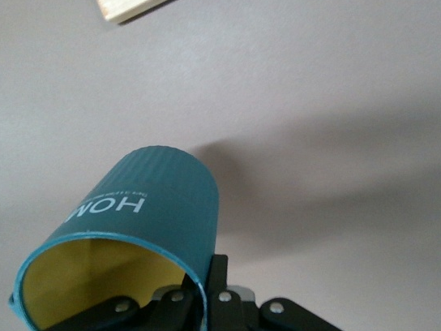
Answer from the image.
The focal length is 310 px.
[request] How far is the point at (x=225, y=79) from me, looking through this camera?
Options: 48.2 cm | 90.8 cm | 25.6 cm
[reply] 25.6 cm
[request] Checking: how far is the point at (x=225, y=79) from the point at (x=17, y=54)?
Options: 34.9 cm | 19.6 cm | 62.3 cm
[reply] 19.6 cm
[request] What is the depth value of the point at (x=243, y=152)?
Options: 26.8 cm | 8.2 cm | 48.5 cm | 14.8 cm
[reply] 26.8 cm
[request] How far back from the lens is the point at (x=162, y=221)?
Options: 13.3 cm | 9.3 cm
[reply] 13.3 cm
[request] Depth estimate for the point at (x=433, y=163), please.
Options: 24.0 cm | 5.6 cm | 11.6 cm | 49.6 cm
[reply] 24.0 cm
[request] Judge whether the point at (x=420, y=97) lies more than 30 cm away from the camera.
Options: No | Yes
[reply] No
